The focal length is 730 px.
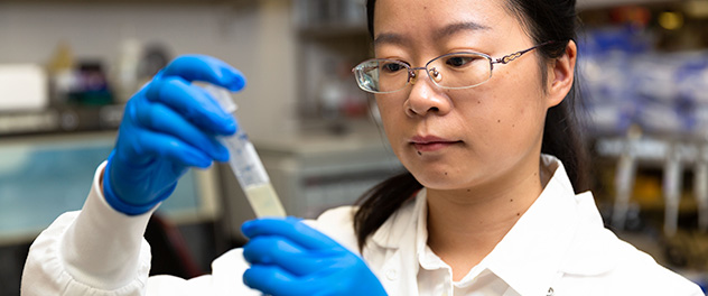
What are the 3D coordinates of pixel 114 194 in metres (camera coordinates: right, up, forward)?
(-0.30, -0.06, 0.90)

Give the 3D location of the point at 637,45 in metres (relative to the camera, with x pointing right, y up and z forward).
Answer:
(0.96, 0.35, 2.46)

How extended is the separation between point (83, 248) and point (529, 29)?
69 centimetres

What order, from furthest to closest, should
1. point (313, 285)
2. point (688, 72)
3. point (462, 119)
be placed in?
point (688, 72) → point (462, 119) → point (313, 285)

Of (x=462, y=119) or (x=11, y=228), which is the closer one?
(x=462, y=119)

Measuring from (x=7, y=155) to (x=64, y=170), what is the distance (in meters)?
0.23

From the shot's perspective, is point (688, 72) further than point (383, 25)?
Yes

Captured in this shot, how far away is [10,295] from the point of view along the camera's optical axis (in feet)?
8.86

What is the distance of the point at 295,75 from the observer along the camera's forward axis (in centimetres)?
416

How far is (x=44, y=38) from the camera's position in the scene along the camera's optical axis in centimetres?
333

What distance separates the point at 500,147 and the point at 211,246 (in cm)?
235

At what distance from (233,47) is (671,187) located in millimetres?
2397

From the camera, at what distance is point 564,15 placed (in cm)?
113

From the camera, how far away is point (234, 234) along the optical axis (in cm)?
339

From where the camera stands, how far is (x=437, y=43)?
3.30ft

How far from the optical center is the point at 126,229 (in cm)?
93

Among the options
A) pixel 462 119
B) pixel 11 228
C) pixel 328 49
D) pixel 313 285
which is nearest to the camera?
pixel 313 285

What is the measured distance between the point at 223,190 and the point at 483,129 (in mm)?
2344

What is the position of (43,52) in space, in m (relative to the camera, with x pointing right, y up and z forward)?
(-1.43, 0.44, 3.34)

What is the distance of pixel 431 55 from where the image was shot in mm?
1012

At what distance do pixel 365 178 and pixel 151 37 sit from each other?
1.28 meters

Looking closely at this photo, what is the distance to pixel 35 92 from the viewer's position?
9.53ft

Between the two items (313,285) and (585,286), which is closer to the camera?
(313,285)
